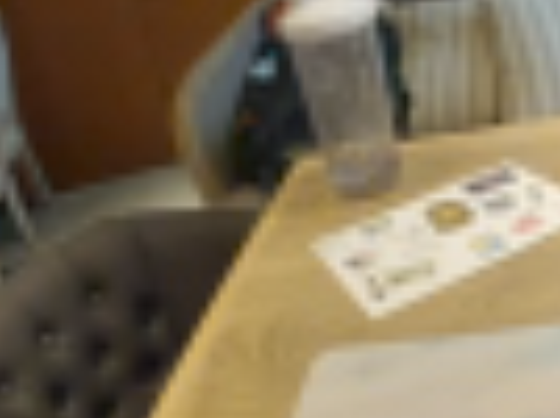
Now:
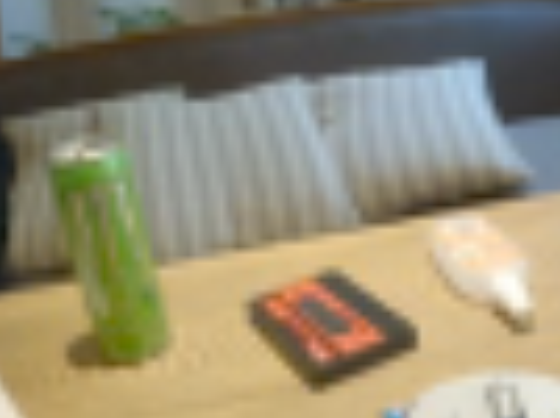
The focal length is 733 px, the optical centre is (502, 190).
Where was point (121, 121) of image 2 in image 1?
[512, 7]
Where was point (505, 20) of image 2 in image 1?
out of view
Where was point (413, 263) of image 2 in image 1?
out of view
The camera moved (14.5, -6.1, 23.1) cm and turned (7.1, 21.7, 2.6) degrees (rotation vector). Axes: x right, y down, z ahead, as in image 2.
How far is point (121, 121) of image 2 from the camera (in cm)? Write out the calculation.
Match in image 1: (512, 7)
Lens distortion: too large to triangulate
Depth by eye ≈ 125.1 cm
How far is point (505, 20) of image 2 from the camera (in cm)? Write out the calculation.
Match in image 1: out of view, so can't triangulate
Depth by eye ≈ 156.2 cm
